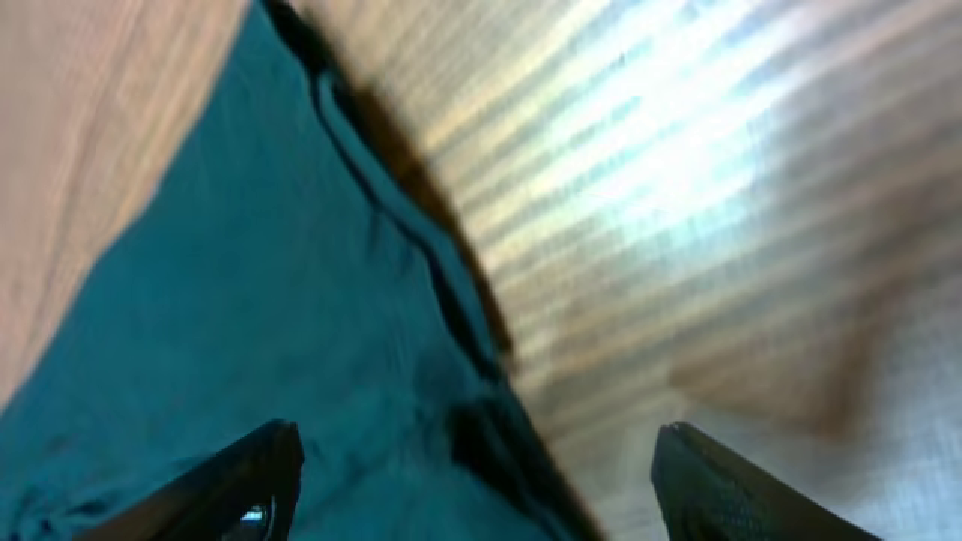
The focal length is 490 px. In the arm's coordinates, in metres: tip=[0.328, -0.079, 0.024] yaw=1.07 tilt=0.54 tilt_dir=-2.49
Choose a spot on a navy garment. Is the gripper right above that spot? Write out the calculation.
Navy garment: pixel (272, 298)
Going straight down, the gripper lands at: (543, 377)
Error right in the picture ~ -0.101 m
Error up in the picture ~ 0.007 m
Picture right, in the arm's axes = (cos(yaw), sin(yaw)) = (cos(1.07), sin(1.07)) = (0.480, 0.877)
Picture up, in the arm's axes = (-sin(yaw), cos(yaw)) = (-0.877, 0.480)
Move = error right * picture right + error up * picture up = -0.101 * (0.480, 0.877) + 0.007 * (-0.877, 0.480) = (-0.055, -0.085) m
Target = tip + move = (0.328, -0.079) + (-0.055, -0.085) = (0.273, -0.164) m
Length of the move = sqrt((-0.055)**2 + (-0.085)**2) = 0.101 m
Lined up (within 0.02 m)? 0.101 >= 0.02, so no
